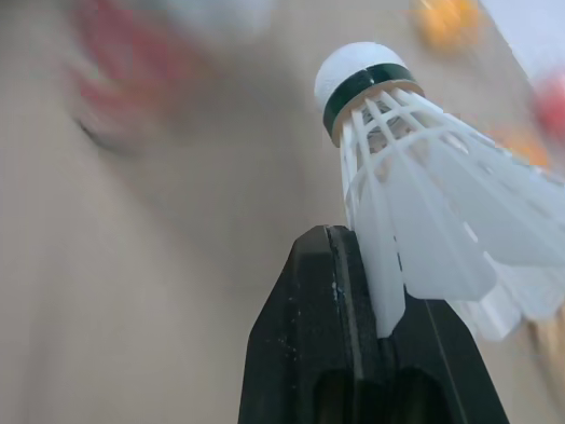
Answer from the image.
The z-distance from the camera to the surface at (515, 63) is 0.632 meters.
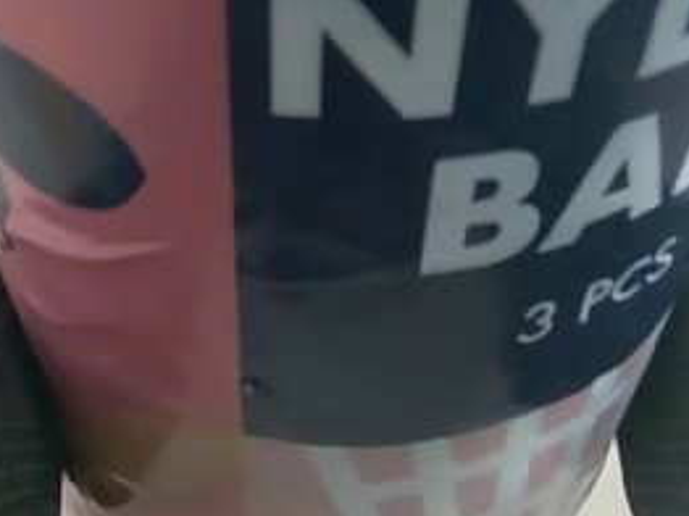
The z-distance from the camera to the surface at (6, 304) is 0.070 meters.
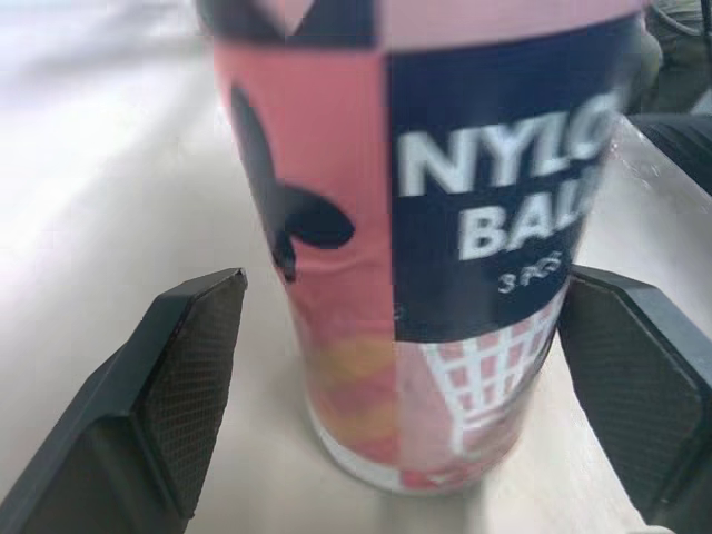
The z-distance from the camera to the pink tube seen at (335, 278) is 0.063 meters.
